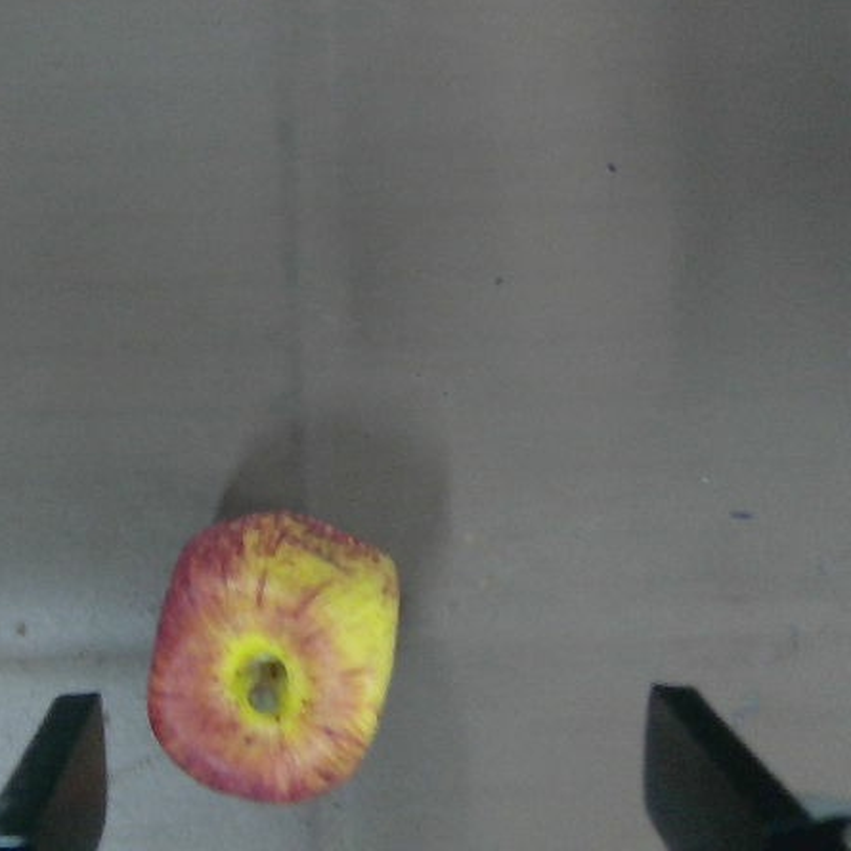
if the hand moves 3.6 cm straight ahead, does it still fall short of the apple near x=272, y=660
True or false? true
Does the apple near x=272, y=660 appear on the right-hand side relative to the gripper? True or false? false
